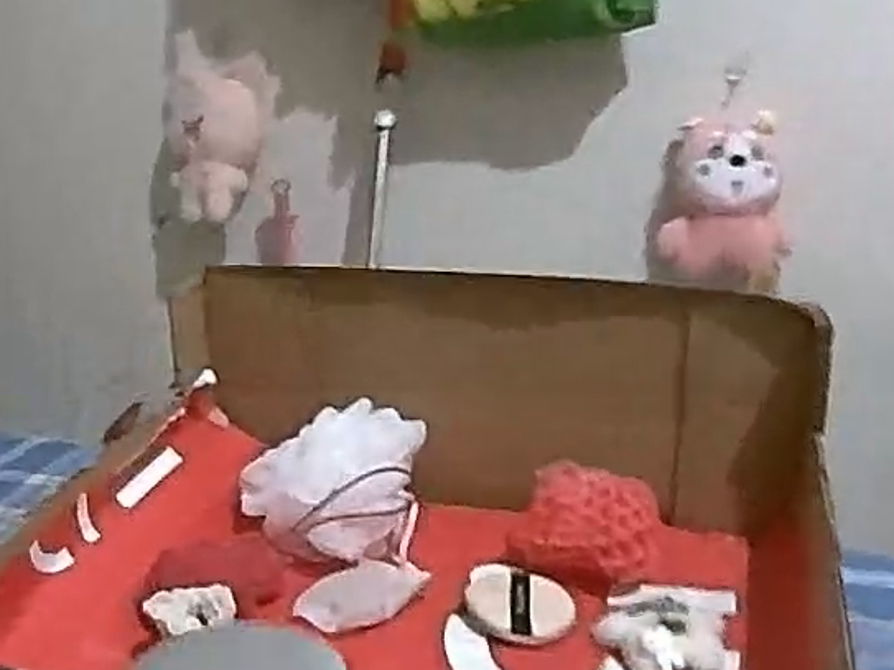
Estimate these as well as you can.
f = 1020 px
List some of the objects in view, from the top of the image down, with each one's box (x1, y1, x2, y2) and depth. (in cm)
- pink plush toy: [166, 30, 278, 226]; 141.0 cm
- pink plush toy: [652, 112, 790, 293]; 129.7 cm
- red mesh sponge: [507, 461, 662, 593]; 49.8 cm
- red mesh sponge: [142, 533, 288, 611]; 48.1 cm
- round powder puff: [463, 563, 578, 647]; 47.6 cm

